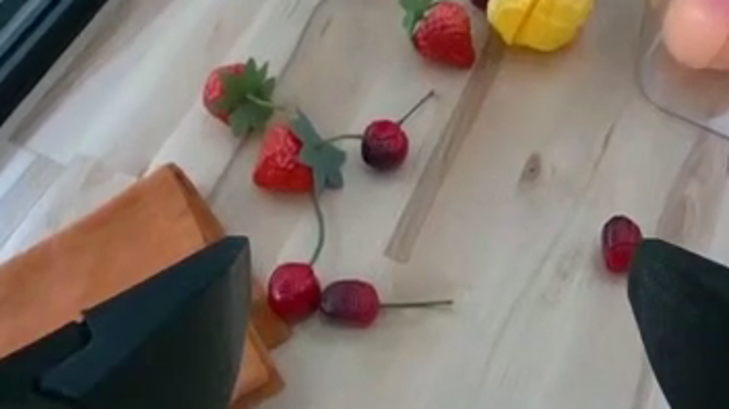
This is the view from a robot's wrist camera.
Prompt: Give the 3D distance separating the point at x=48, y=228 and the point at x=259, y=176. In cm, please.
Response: 11.3 cm

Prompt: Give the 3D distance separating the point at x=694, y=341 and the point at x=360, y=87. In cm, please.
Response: 28.1 cm

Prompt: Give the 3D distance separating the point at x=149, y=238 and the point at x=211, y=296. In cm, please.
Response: 23.6 cm

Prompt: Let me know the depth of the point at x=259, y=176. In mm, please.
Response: 321 mm

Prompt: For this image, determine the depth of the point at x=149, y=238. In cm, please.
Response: 31.1 cm

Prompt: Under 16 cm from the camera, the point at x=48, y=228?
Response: No

